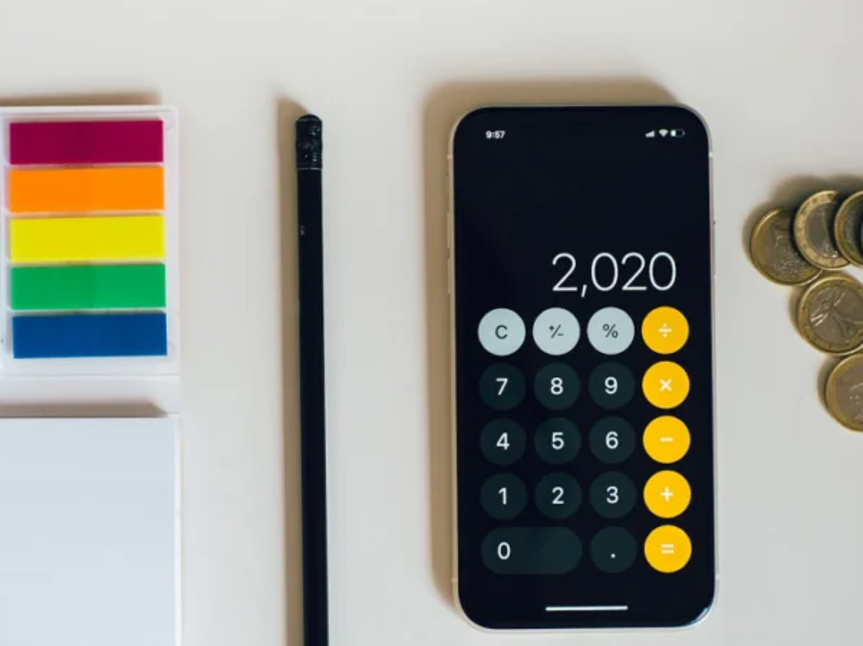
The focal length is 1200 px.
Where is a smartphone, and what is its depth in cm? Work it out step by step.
Pixel: (583, 366)
Edges: (579, 106), (583, 628)
Span in the image = sqrt((583 - 579)^2 + (628 - 106)^2) = 522 px
True span ≈ 15.1 cm
Depth = focal length * true span / span in the image = 1200 * 15.1 / 522 = 34.7 cm
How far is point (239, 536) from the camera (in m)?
0.351
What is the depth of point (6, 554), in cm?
34.3
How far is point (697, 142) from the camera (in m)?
0.347
